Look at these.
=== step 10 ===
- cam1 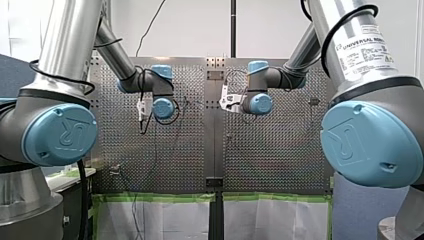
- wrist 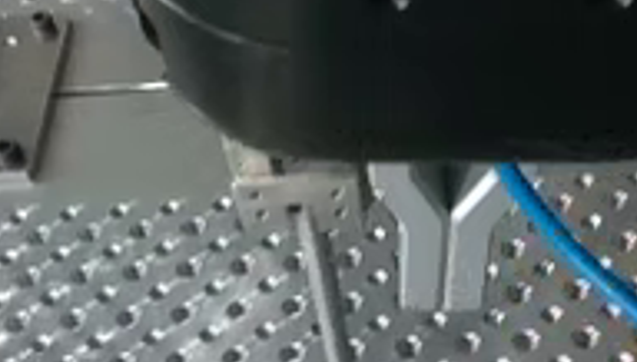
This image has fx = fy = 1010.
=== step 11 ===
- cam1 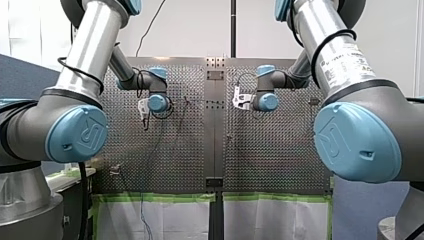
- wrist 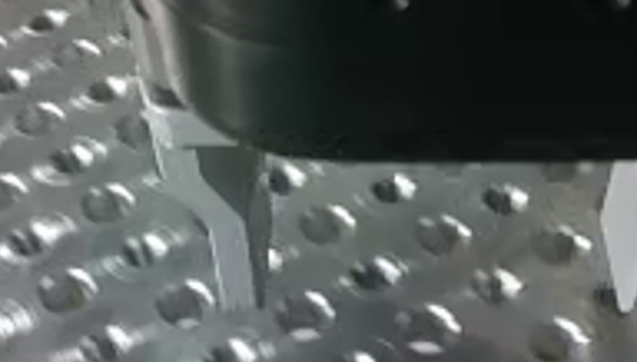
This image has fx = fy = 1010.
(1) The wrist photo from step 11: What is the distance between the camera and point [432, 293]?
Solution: 16.4 cm
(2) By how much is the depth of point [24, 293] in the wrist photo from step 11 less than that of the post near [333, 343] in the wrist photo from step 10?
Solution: 12.5 cm
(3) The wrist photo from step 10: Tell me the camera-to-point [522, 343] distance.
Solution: 33.9 cm
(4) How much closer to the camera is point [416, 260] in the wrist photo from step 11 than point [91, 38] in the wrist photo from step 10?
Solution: 30.0 cm
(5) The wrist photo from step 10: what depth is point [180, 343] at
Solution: 35.3 cm
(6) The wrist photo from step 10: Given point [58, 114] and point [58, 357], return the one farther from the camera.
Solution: point [58, 114]
